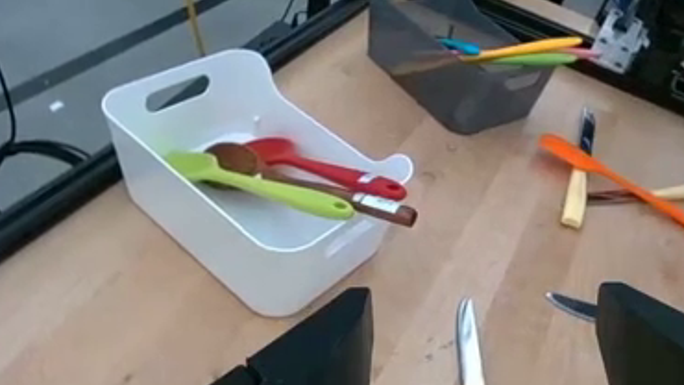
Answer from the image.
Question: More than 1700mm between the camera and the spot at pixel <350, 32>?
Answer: no

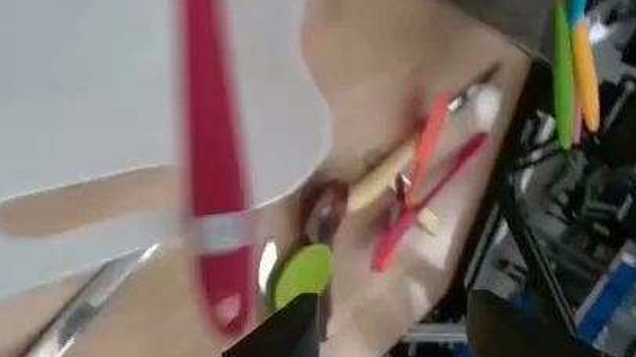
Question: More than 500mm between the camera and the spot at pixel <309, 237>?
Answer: no

